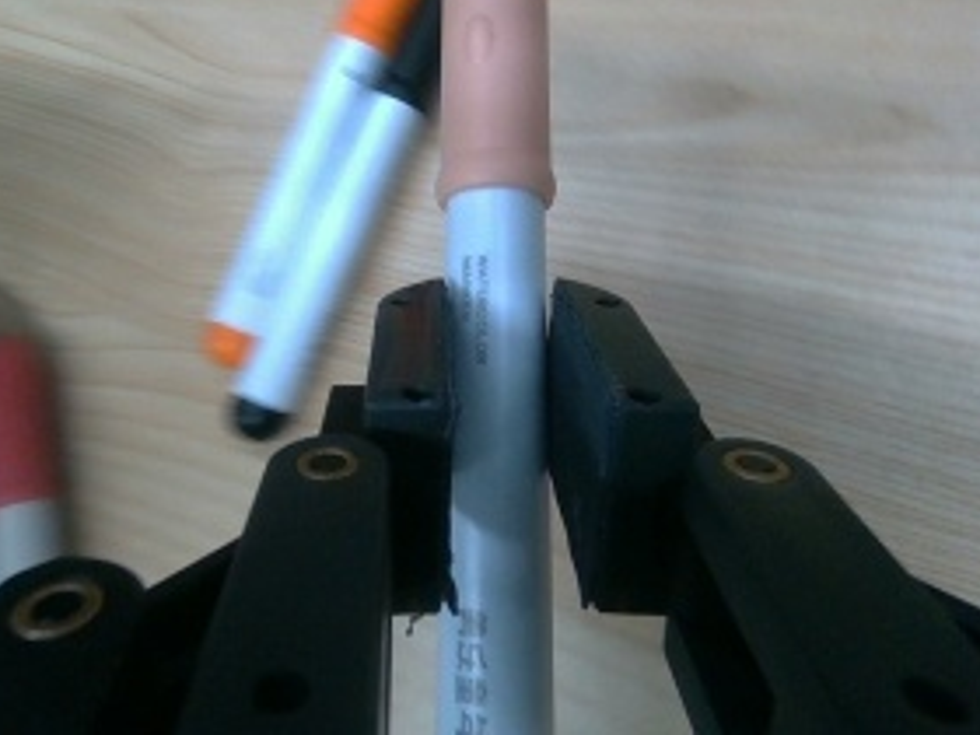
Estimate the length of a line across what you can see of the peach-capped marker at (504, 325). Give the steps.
True size: about 1.2 cm
Endpoints: (453, 325), (544, 325)
Apparent size = 544 - 453 = 91 px
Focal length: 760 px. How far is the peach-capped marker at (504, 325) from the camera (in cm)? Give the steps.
Distance from the camera = focal length * true size / apparent size = 760 * 1.2 / 91 = 10.0 cm
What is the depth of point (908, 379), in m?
0.152
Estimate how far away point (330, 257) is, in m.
0.185
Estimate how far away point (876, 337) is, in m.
0.156
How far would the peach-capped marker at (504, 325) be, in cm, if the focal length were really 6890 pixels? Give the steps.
Distance from the camera = focal length * true size / apparent size = 6890 * 1.2 / 91 = 90.9 cm
